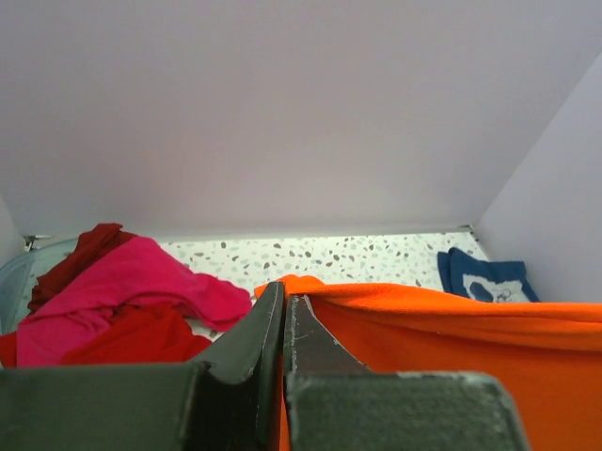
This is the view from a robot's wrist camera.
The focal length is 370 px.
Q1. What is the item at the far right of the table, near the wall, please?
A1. A dark blue and white cloth

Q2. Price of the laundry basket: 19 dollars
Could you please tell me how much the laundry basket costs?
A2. The laundry basket costs 19 dollars.

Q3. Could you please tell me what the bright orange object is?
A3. It is a piece of orange cloth.

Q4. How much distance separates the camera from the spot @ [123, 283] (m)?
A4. 0.630 meters

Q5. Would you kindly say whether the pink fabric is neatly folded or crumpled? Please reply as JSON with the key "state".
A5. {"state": "crumpled"}

